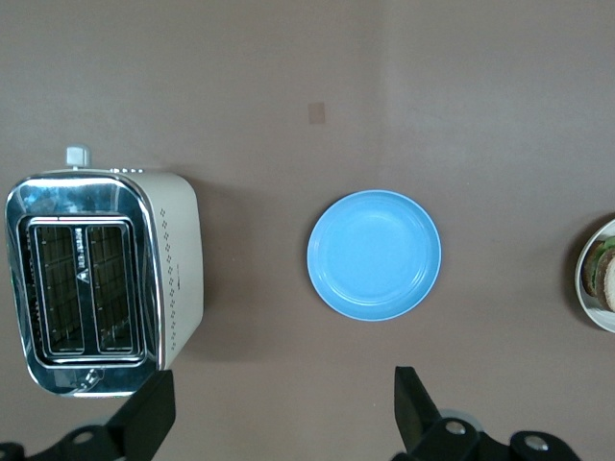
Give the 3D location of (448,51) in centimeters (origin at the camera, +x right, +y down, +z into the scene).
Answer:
(19.5, -25.9, 52.3)

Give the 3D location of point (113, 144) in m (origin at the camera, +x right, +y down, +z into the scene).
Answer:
(-0.285, -0.131, 0.536)

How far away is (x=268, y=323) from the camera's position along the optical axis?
1.924 feet

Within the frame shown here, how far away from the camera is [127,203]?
37.0 cm

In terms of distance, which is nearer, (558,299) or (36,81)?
(36,81)

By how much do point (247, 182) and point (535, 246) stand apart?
0.452 m

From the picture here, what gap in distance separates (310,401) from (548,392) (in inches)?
15.58

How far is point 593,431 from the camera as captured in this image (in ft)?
2.061

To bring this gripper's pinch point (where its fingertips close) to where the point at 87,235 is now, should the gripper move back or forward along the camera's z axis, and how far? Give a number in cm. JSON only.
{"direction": "forward", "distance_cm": 21.2}

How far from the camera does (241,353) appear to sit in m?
0.595

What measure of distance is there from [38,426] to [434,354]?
66.0 cm

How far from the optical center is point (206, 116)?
1.747 feet

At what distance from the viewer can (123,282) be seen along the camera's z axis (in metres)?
0.423

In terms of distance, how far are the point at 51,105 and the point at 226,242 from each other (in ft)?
1.030

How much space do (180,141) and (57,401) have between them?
47.0 centimetres

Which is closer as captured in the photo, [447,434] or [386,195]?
[447,434]

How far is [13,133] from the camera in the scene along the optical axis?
53.1 centimetres

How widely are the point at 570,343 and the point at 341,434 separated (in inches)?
15.90

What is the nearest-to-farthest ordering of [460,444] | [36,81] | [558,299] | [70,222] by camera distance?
[460,444] < [70,222] < [36,81] < [558,299]

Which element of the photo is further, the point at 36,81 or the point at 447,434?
the point at 36,81

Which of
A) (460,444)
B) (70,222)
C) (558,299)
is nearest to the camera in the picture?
(460,444)

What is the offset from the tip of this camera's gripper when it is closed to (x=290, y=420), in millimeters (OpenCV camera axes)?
(-23, 247, 452)

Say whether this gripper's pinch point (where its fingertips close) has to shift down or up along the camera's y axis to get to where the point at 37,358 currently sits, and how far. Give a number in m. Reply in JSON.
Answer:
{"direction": "down", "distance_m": 0.070}

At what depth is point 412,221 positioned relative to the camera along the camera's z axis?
55.2 cm

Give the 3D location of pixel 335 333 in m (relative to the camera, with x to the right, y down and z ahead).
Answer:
(0.040, 0.157, 0.591)

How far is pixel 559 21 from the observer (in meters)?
0.518

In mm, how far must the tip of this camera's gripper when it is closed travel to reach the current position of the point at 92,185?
308
